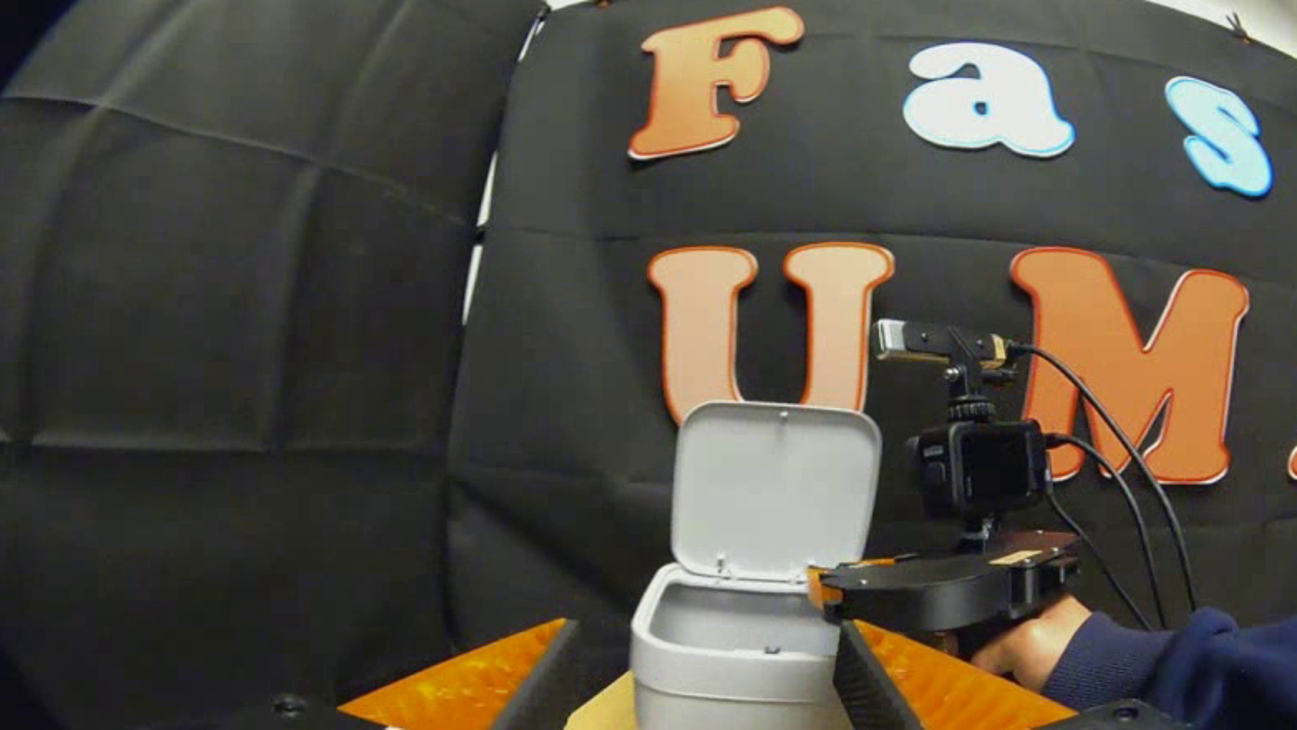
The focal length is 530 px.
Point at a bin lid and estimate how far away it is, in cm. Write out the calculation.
Position in the image: (778, 460)
Endpoints: (673, 484), (873, 501)
Apparent size = √((873 − 673)² + (501 − 484)²) = 201 px
Actual size ≈ 21.6 cm
Depth = focal length × actual size / apparent size = 530 × 21.6 / 201 = 57.0 cm
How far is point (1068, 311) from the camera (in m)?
0.547
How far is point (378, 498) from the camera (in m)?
0.640
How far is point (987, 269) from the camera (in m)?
0.607
